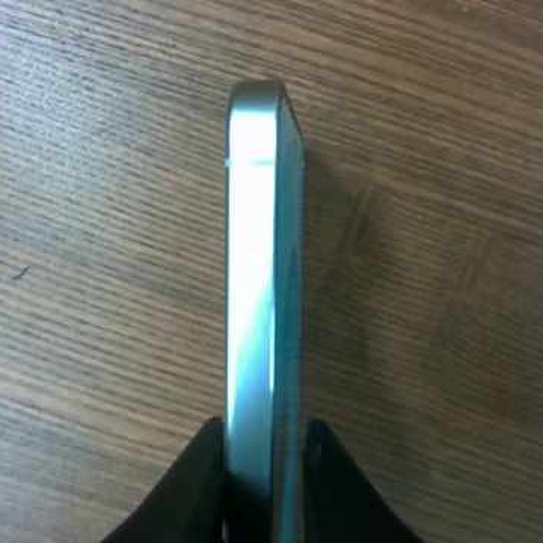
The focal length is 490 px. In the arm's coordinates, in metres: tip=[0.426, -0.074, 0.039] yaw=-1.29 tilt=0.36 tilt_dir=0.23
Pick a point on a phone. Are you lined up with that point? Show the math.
Phone: at (266, 258)
Going straight down, the gripper lands at: (269, 445)
Error right in the picture ≈ 0.000 m
Error up in the picture ≈ 0.039 m
Picture right, in the arm's axes = (cos(yaw), sin(yaw)) = (cos(-1.29), sin(-1.29)) = (0.277, -0.961)
Picture up, in the arm's axes = (-sin(yaw), cos(yaw)) = (0.961, 0.277)
Move = error right × picture right + error up × picture up = 0.000 × (0.277, -0.961) + 0.039 × (0.961, 0.277) = (0.037, 0.011) m
Target = tip + move = (0.426, -0.074) + (0.037, 0.011) = (0.463, -0.063) m
Length of the move = √(0.037² + 0.011²) = 0.039 m
Lined up (within 0.02 m)? 0.039 ≥ 0.02, so no
